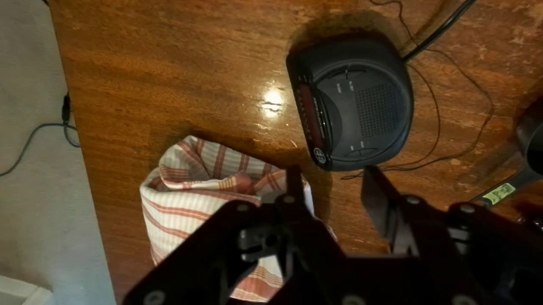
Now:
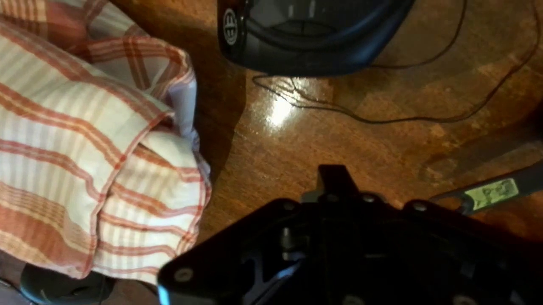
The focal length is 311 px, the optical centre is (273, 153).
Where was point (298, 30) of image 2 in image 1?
[357, 153]
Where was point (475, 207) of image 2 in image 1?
[493, 203]
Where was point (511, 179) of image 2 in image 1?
[507, 184]
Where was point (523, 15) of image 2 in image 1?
[478, 93]
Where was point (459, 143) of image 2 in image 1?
[472, 164]
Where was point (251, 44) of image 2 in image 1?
[335, 163]
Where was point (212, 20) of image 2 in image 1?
[304, 147]
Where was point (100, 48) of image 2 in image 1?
[258, 185]
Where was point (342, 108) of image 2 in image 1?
[391, 166]
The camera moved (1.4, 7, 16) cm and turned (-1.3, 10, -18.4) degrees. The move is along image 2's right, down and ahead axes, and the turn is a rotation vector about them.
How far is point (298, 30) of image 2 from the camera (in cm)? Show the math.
Same point in image 1: (357, 153)
Lens distortion: small
Corrected for the turn = (357, 153) rotated by (1.3, -10, 18.4) degrees = (299, 163)
Disparity in y = 163 - 30 = 133 px
Pixels from centre = 163 - 153 = 10 px
Depth = (focal length * move down - pixels from centre * move ahead) / disparity = (311 * 7 - 10 * 16) / 133 = (2177 - 160) / 133 = 2017 / 133 = 15.2 cm
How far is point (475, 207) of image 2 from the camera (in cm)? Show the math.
Same point in image 1: (493, 203)
Lens distortion: small
Corrected for the turn = (493, 203) rotated by (1.3, -10, 18.4) degrees = (397, 244)
Disparity in x = 397 - 475 = -78 px
Pixels from centre = 397 - 273 = 124 px
Depth = (focal length * move right - pixels from centre * move ahead) / disparity = (311 * 1.4 - 124 * 16) / (-78) = (435.4 - 1984) / (-78) = -1548.6 / (-78) = 19.9 cm
